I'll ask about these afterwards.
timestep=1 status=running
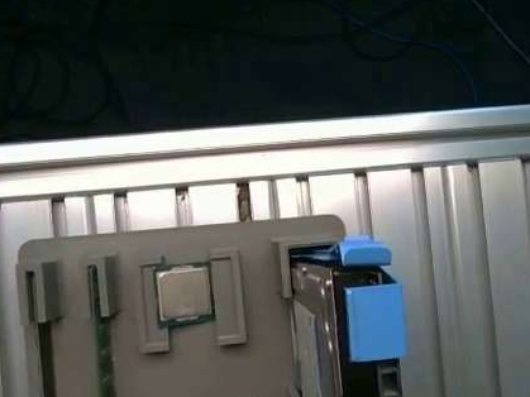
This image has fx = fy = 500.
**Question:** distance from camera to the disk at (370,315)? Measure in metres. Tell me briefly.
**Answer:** Looks like 0.170 m.

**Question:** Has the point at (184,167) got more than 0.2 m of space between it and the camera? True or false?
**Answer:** true

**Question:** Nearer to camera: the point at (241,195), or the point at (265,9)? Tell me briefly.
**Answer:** Looks like the point at (241,195).

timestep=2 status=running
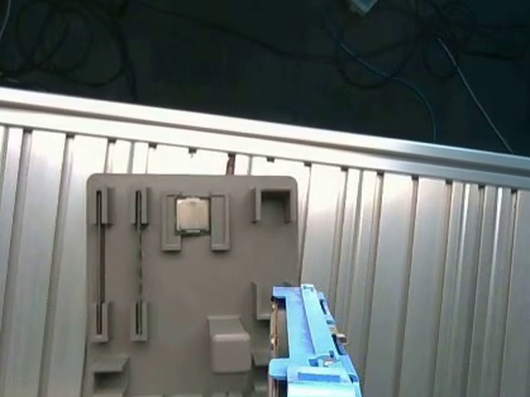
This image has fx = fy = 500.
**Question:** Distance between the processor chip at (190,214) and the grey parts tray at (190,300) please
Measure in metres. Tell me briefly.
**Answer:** I get 0.085 m.

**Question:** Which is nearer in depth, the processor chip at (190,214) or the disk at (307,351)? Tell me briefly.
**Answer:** It looks like the disk is nearer.

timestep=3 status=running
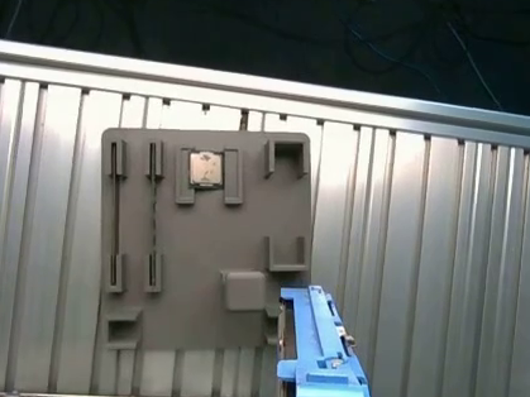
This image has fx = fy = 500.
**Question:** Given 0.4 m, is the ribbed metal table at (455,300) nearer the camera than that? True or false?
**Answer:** false

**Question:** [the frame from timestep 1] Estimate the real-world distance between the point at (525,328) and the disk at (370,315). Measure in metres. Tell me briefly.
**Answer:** It's about 0.221 m.

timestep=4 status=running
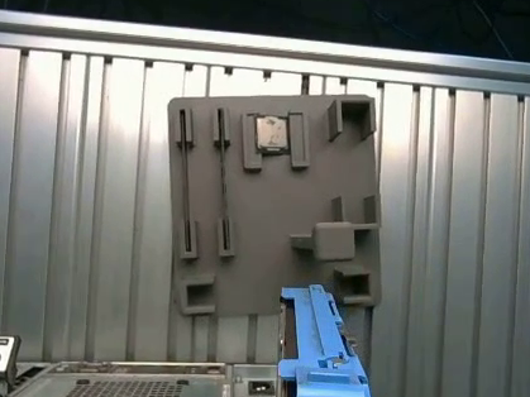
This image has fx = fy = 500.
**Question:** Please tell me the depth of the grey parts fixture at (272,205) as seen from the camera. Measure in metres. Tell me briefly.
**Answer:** Roughly 0.502 m.

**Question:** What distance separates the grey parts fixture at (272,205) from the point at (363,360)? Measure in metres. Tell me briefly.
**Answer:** Around 0.186 m.

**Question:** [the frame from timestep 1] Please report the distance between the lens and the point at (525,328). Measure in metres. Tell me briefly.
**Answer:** Approximately 0.331 m.

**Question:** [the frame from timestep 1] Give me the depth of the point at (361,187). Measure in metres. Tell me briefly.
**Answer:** It's about 0.340 m away.

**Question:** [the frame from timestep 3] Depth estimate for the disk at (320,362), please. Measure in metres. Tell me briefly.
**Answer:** Roughly 0.132 m from the viewpoint.

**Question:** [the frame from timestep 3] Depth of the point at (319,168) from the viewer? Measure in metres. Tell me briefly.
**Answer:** About 0.524 m.

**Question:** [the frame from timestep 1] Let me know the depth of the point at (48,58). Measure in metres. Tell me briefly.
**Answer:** Estimated at 1.181 m.

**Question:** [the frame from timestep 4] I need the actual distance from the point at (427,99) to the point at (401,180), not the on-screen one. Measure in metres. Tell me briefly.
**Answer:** Close to 0.091 m.

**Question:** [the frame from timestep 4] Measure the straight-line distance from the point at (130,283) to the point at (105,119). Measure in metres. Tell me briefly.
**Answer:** Estimated: 0.165 m.

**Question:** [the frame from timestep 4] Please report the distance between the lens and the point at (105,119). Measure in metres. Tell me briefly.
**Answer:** Approximately 0.509 m.

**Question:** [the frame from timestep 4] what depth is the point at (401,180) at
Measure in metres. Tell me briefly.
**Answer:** Its depth is about 0.521 m.

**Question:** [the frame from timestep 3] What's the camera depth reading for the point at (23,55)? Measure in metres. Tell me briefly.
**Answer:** Close to 0.506 m.

